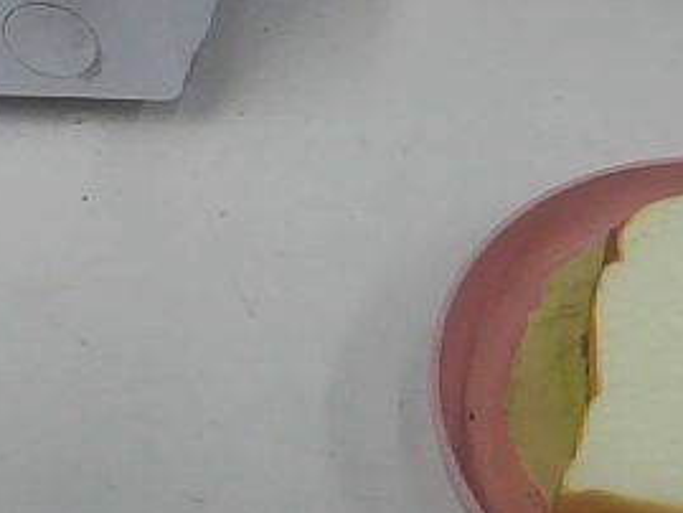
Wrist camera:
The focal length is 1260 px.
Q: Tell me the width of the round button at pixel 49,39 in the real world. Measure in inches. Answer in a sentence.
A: The width of the round button at pixel 49,39 is 1.4 inches.
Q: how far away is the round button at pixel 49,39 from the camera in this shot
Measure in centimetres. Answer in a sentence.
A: The depth of the round button at pixel 49,39 is 49.6 centimetres.
